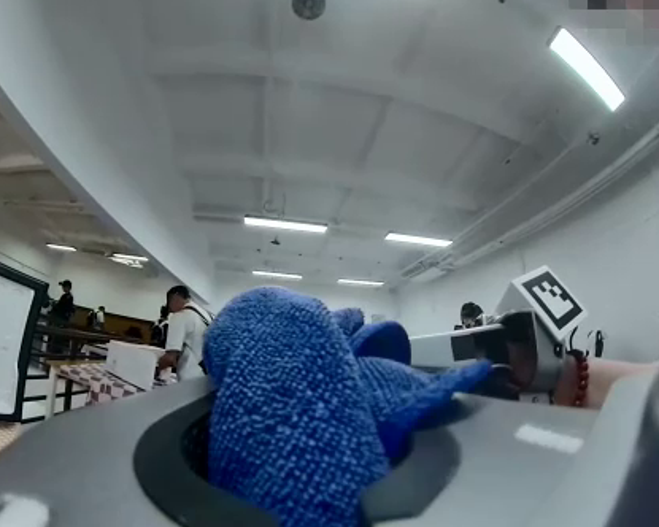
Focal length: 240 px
Question: What depth does the camera see pixel (x=215, y=265) at?
Answer: 5.98 metres

Question: what is distance of pixel (x=353, y=205) to the camera
Answer: 4.35 metres

Question: Pick the nearer of pixel (x=396, y=118) and pixel (x=178, y=40).
Answer: pixel (x=178, y=40)

Question: Work out how far pixel (x=124, y=103) is from the camera's viewpoint.
Answer: 1.54 metres

Question: Estimate depth: pixel (x=178, y=261).
Answer: 3.69 metres

